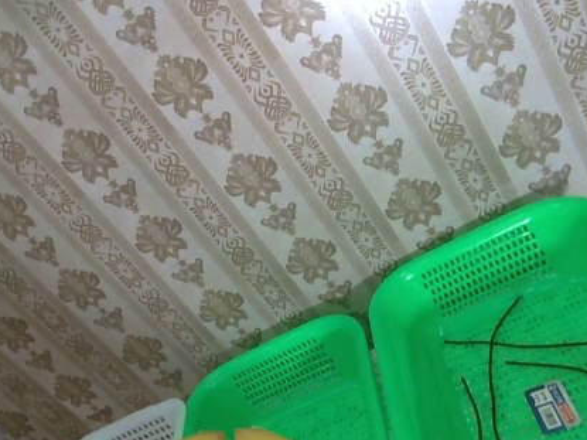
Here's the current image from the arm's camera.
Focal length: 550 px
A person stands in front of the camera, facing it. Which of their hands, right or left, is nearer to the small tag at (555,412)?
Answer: Left
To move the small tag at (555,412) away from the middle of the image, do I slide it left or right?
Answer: Right
